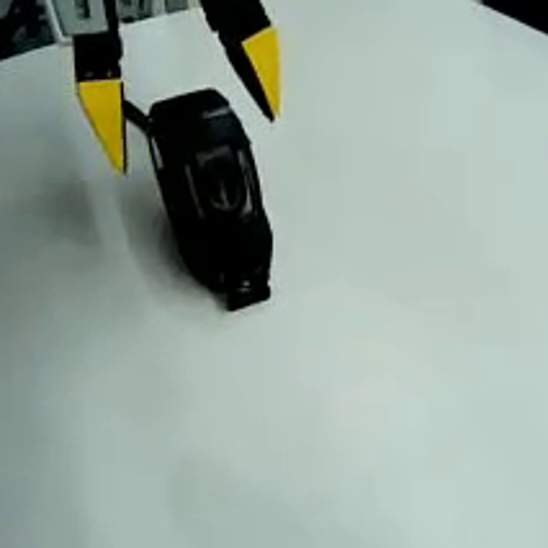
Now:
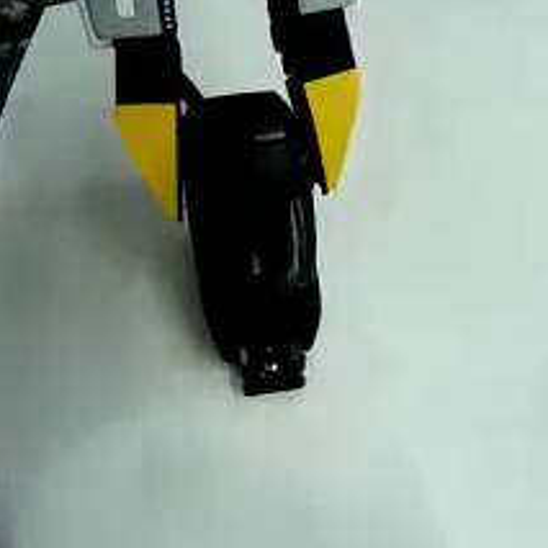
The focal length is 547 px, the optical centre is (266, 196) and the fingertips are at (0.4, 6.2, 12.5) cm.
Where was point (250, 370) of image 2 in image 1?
[228, 287]
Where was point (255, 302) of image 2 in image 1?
[222, 232]
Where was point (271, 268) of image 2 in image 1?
[228, 203]
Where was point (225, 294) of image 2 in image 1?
[196, 229]
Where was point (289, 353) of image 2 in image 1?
[255, 272]
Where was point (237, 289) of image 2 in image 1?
[206, 225]
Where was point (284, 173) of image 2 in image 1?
[230, 134]
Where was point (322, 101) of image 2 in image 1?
[256, 52]
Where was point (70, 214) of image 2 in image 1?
[54, 211]
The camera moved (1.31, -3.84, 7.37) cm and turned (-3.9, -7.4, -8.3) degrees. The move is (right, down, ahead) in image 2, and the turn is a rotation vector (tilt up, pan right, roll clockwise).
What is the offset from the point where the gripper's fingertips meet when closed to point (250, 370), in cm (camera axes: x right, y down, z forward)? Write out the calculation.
Same point in image 1: (228, 287)
Lens distortion: small
Without the rotation = (228, 287) rotated by (3.9, 7.4, 8.3) degrees = (289, 248)
Disparity in y = 248 - 370 = -122 px
Pixels from centre = 248 - 196 = 52 px
Depth = (focal length * move down - pixels from centre * move ahead) / disparity = (547 * (-3.84) - 52 * 7.37) / (-122) = (-2100.48 - 383.24) / (-122) = -2483.72 / (-122) = 20.4 cm
Right of the camera ~ -0.6 cm
Down from the camera ~ 6.7 cm
Offset = (right, down, depth) - fingertips = (-0.6, 6.7, 20.4) - (0.4, 6.2, 12.5) = (-1.0, 0.5, 7.9) cm
Would the fingertips close on that exact spot? no
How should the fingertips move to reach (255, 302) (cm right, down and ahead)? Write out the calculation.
Same point in image 1: (222, 232)
Lens distortion: small
Without the rotation = (222, 232) rotated by (3.9, 7.4, 8.3) degrees = (291, 193)
Disparity in y = 193 - 302 = -109 px
Pixels from centre = 193 - 196 = -3 px
Depth = (focal length * move down - pixels from centre * move ahead) / disparity = (547 * (-3.84) - (-3) * 7.37) / (-109) = (-2100.48 - (-22.11)) / (-109) = -2078.37 / (-109) = 19.1 cm
Right of the camera = (x - centre x) * depth / focal length = (255 - 266) * 19.1 / 547 = -0.4 cm
Down from the camera = (y - centre y) * depth / focal length = (302 - 196) * 19.1 / 547 = 3.7 cm
Offset = (right, down, depth) - fingertips = (-0.4, 3.7, 19.1) - (0.4, 6.2, 12.5) = (-0.8, -2.5, 6.6) cm
Would the fingertips close on that exact spot? no
